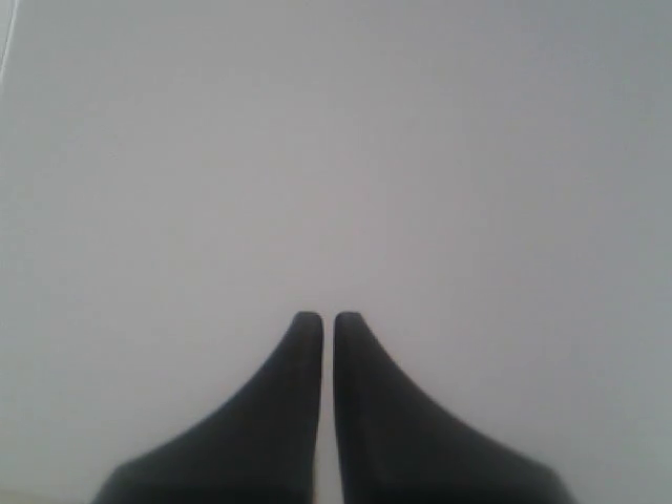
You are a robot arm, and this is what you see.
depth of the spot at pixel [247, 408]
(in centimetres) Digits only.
7.4
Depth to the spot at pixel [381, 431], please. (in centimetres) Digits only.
6.8
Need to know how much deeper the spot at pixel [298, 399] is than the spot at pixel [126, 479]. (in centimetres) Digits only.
2.8
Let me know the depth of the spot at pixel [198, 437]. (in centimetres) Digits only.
6.5
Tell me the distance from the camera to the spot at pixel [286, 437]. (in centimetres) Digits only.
6.7
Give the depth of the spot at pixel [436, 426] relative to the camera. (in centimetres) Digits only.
7.0
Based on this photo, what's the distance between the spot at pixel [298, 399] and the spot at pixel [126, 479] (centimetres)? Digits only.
3.2
